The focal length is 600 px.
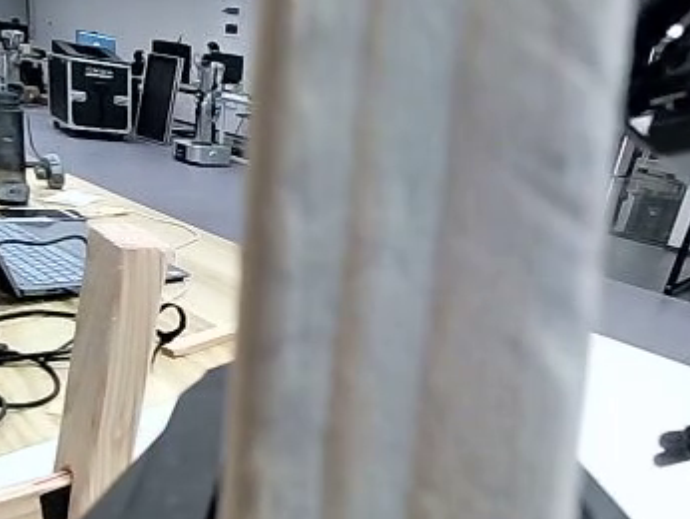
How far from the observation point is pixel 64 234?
1043 mm

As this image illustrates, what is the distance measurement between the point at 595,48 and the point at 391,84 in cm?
1.7

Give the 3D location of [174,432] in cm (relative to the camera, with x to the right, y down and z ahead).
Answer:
(-2.1, 2.1, 7.3)

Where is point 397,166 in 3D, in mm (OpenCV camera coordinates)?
(4, -8, 52)

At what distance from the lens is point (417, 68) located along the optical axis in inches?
2.02

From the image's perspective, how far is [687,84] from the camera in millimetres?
137

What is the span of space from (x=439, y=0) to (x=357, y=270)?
0.022 meters

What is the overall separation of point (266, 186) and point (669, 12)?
0.457ft

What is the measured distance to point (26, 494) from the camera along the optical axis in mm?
216

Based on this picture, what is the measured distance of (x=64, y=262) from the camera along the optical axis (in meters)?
0.901

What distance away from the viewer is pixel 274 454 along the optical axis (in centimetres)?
5.3

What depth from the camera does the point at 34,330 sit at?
706mm

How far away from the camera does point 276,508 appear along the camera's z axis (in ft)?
0.169

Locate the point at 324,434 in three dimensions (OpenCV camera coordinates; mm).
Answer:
(-2, 16, 52)

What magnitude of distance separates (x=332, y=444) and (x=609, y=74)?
1.53 inches

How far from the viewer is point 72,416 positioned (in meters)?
0.227
